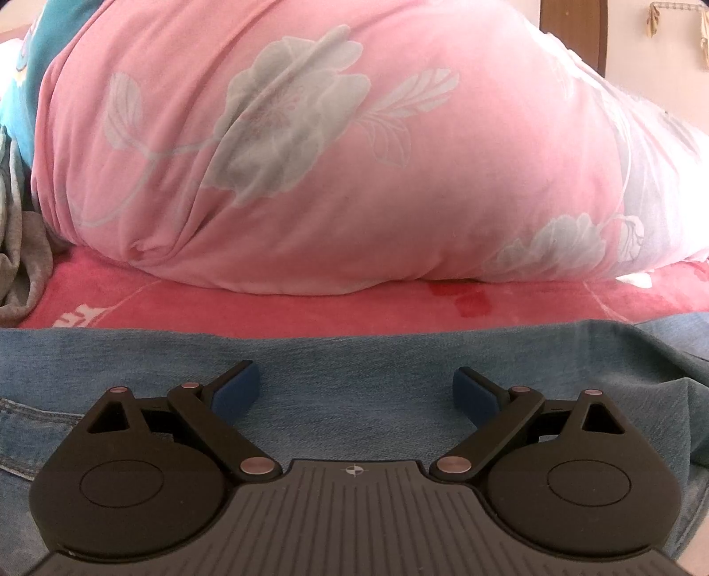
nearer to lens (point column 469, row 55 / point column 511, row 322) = point column 469, row 55
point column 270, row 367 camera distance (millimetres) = 140
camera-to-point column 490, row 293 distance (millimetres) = 249
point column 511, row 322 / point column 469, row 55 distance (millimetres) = 187
